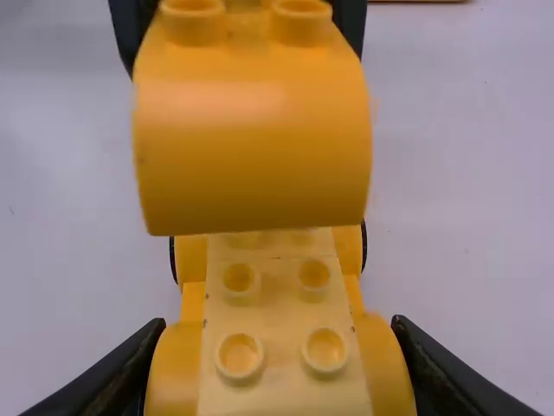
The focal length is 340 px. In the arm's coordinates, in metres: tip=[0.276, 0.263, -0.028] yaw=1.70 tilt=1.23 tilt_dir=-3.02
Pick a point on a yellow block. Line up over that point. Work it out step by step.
Yellow block: pixel (253, 130)
Where the gripper would land: (280, 336)
Gap right in the image ≈ -0.005 m
Gap up in the image ≈ -0.001 m
Image right, in the arm's axes = (cos(yaw), sin(yaw)) = (cos(1.70), sin(1.70)) = (-0.129, 0.992)
Image up, in the arm's axes = (-sin(yaw), cos(yaw)) = (-0.992, -0.129)
Move = gap right * image right + gap up * image up = -0.005 * (-0.129, 0.992) + (-0.001) * (-0.992, -0.129) = (0.002, -0.005) m
Target = tip + move = (0.276, 0.263) + (0.002, -0.005) = (0.278, 0.258) m
Length of the move = sqrt(0.002^2 + (-0.005)^2) = 0.005 m
Lined up to begin with (within 0.02 m)? 0.005 < 0.02, so yes
